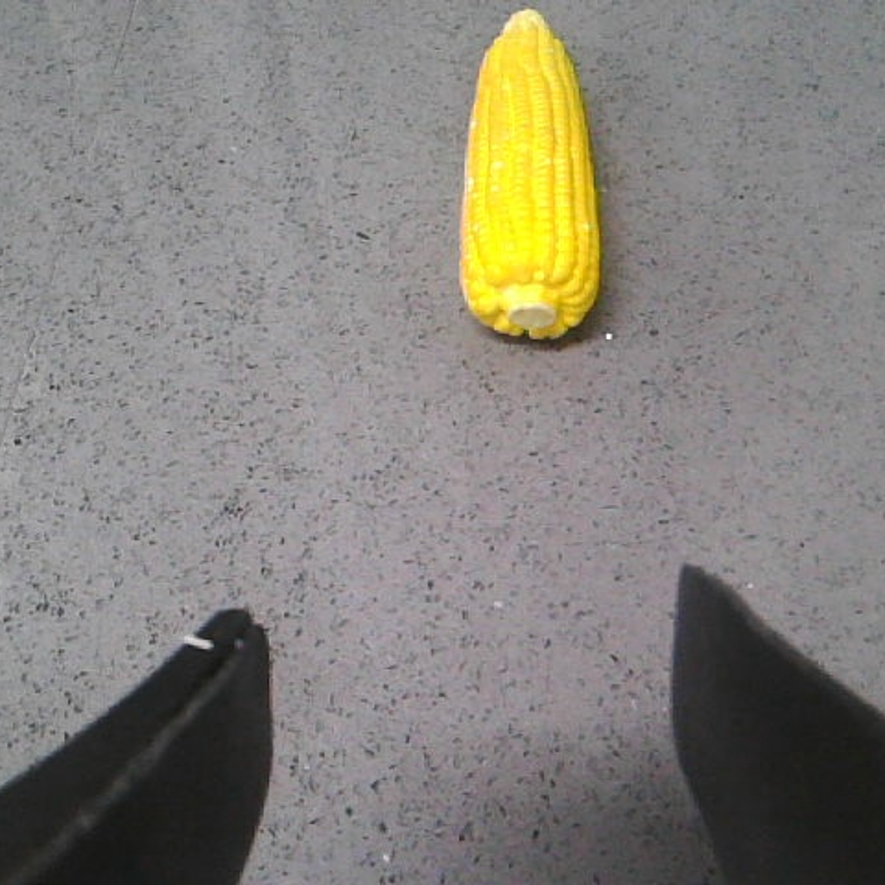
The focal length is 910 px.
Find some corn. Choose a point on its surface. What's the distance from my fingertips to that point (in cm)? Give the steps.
Where the fingertips would meet: at (482, 670), depth ~ 11.7 cm
Corn: at (528, 212), depth ~ 32.2 cm
Ahead = object depth - fingertip depth = 32.2 - 11.7 = 20.5 cm
Right of the fingertips ~ 2.2 cm
Down from the fingertips ~ -10.6 cm
Straight-line distance = sqrt(ahead**2 + right**2 + down**2) = sqrt(20.5**2 + 2.2**2 + (-10.6)**2) = 23.2 cm
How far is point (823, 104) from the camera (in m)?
0.425
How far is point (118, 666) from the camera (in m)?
0.276
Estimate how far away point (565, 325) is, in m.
0.331
